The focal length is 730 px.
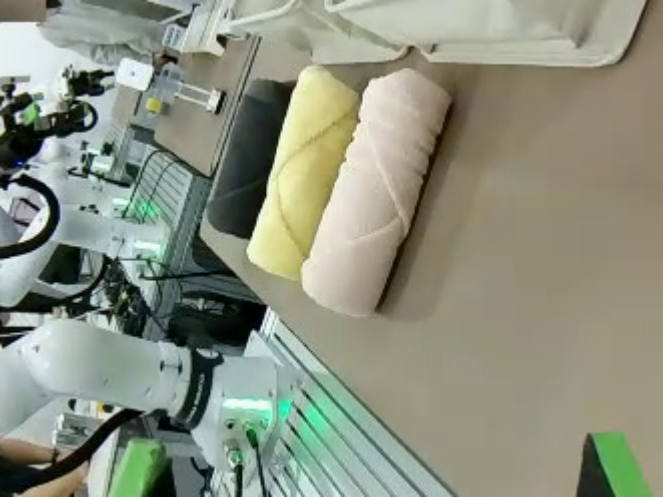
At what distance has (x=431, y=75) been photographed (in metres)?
0.68

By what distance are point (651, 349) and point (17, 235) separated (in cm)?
104.5

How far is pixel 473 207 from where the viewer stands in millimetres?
568

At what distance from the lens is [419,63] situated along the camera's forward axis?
0.71 metres

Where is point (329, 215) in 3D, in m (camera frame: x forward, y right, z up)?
(0.641, -0.002, 0.029)

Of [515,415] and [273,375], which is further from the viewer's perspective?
[273,375]

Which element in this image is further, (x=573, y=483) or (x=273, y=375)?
(x=273, y=375)

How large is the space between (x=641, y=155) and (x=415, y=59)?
0.34 meters

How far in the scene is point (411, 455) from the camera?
800 millimetres

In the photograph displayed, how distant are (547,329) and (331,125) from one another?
375 mm

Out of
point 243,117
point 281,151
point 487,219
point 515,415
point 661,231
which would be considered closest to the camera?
point 661,231

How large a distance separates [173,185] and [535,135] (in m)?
2.04

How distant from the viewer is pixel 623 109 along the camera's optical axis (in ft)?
1.46

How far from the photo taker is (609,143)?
44.9cm

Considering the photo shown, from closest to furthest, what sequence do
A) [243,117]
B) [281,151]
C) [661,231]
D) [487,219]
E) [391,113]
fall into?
[661,231] < [487,219] < [391,113] < [281,151] < [243,117]

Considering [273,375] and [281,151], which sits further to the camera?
[273,375]

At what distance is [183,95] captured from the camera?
8.090ft

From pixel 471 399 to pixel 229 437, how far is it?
26.18 inches

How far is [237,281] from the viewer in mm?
2331

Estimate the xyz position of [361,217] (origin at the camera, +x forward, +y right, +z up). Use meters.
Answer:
(0.613, 0.025, 0.026)

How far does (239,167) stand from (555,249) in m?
0.54

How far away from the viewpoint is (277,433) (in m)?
1.09

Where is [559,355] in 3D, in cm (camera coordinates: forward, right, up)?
(44.4, 14.4, -6.8)
